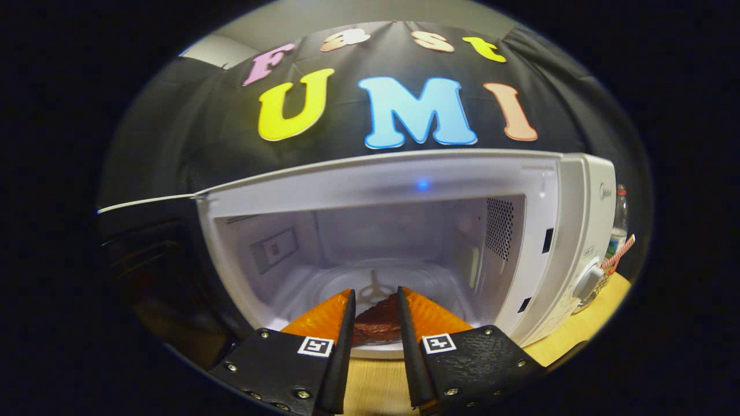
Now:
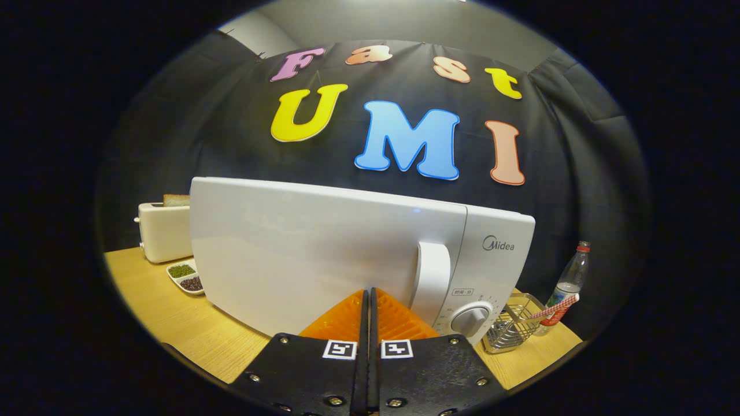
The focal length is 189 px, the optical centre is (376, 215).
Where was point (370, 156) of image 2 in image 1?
[381, 134]
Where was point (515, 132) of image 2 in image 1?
[514, 91]
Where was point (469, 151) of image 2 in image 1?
[478, 113]
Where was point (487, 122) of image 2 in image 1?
[485, 85]
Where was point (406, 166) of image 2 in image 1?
[422, 137]
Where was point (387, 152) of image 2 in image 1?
[398, 127]
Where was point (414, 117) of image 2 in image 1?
[414, 88]
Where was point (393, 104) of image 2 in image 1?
[388, 78]
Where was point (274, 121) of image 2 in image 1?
[261, 121]
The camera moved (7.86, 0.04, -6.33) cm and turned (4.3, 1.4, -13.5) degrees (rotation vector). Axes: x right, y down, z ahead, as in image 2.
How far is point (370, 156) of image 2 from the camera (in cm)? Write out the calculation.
Same point in image 1: (381, 134)
Lens distortion: too large to triangulate
Depth by eye ≈ 56.7 cm
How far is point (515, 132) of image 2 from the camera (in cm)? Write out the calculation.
Same point in image 1: (514, 91)
Lens distortion: too large to triangulate
Depth by eye ≈ 53.4 cm
